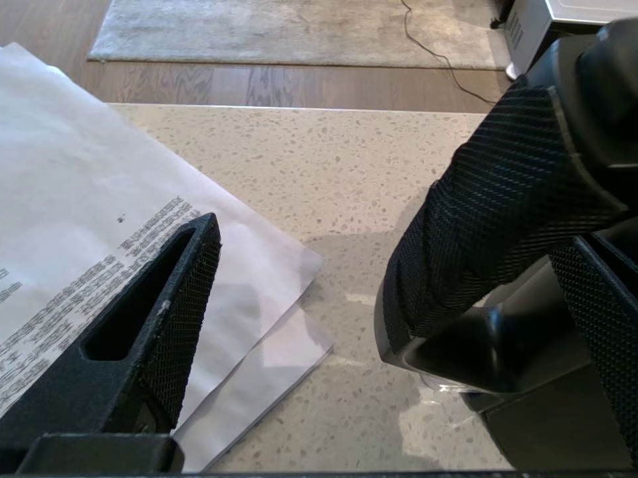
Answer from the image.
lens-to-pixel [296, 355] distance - 216 millimeters
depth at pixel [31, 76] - 308 millimeters
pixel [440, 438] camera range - 198 millimeters
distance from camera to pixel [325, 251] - 251 millimeters
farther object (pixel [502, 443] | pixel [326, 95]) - Pixel [326, 95]
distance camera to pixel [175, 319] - 96 millimeters
